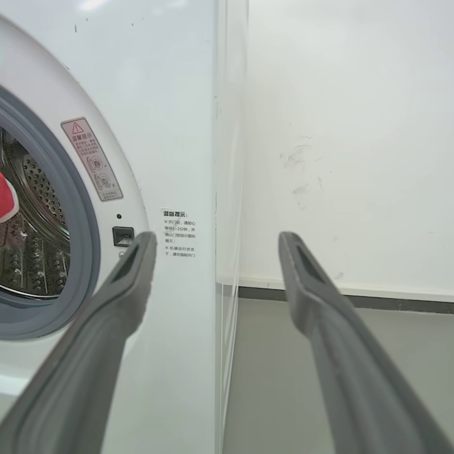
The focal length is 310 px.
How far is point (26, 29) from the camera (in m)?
0.247
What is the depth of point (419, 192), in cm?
81.9
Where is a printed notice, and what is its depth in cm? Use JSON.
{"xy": [179, 224], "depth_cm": 29.1}
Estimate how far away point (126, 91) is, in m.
0.253
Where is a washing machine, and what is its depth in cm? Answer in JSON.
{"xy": [84, 89], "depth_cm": 25.8}
